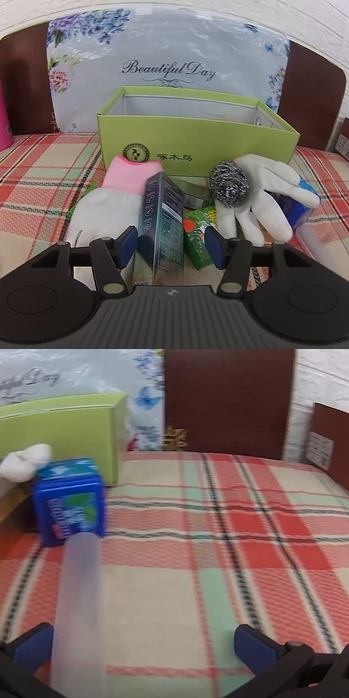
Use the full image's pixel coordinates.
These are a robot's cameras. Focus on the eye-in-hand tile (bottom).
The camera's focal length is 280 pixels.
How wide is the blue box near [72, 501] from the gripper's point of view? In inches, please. 2.1 in
